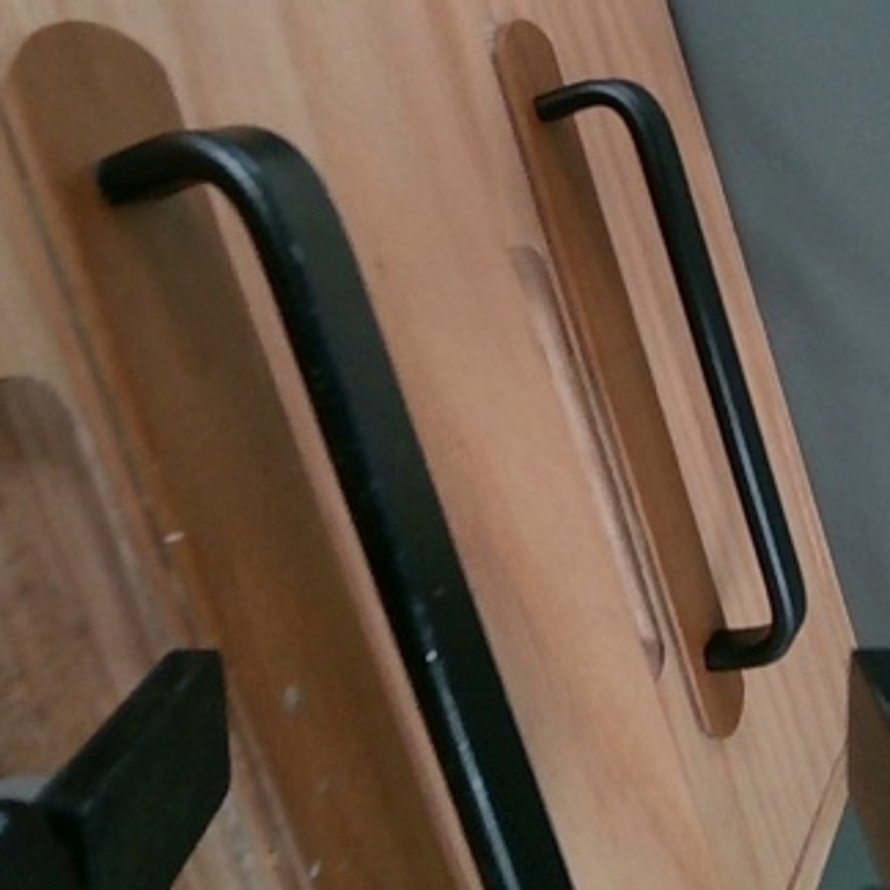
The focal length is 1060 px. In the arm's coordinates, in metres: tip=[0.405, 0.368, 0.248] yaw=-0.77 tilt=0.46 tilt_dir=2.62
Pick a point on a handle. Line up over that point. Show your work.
Handle: pixel (734, 649)
Spot straight below the gripper: (525, 670)
Error right in the picture ≈ -0.009 m (as if seen from straight overhead; perspective puts the point's pixel right of the landing spot)
Error up in the picture ≈ -0.068 m
Picture right, in the arm's axes = (cos(yaw), sin(yaw)) = (cos(-0.77), sin(-0.77)) = (0.718, -0.696)
Picture up, in the arm's axes = (-sin(yaw), cos(yaw)) = (0.696, 0.718)
Move = error right × picture right + error up × picture up = -0.009 × (0.718, -0.696) + (-0.068) × (0.696, 0.718) = (-0.054, -0.043) m
Target = tip + move = (0.405, 0.368) + (-0.054, -0.043) = (0.351, 0.325) m
Distance to move = √((-0.054)² + (-0.043)²) = 0.069 m
Lined up before moving (within 0.02 m)? 0.069 ≥ 0.02, so no
